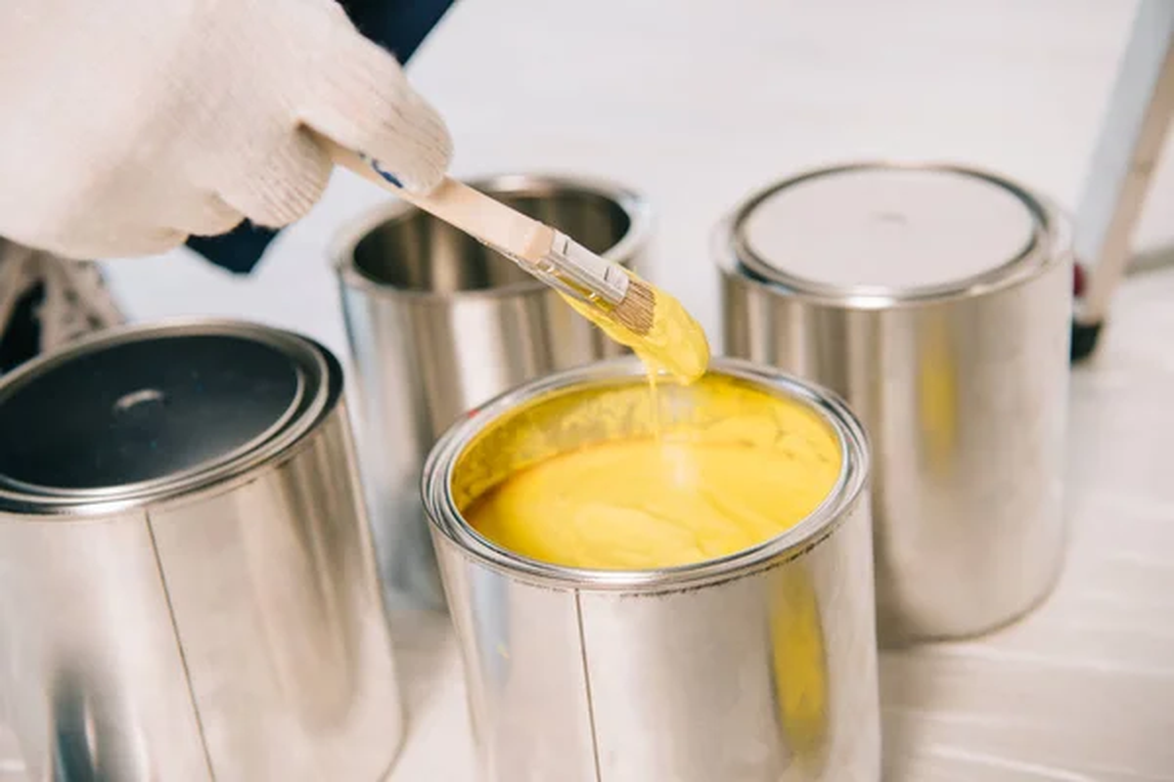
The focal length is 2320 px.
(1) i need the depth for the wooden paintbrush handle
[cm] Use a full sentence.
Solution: The estimated depth of the wooden paintbrush handle from the camera is 71.4cm.
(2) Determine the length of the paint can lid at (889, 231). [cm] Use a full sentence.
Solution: Along its longest axis, the paint can lid at (889, 231) measures 11.6cm.
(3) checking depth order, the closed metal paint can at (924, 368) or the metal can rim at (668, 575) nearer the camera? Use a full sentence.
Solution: Measured from the camera, the closer of the closed metal paint can at (924, 368) and the metal can rim at (668, 575) is the metal can rim.
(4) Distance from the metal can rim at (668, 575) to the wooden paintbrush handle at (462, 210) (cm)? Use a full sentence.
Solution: The vector from the wooden paintbrush handle at (462, 210) to the metal can rim at (668, 575) has a length of 13.3cm.
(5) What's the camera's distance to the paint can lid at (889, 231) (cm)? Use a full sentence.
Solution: The paint can lid at (889, 231) has a depth from the camera of 85.7cm.
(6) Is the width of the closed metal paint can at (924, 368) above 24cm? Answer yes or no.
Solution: No
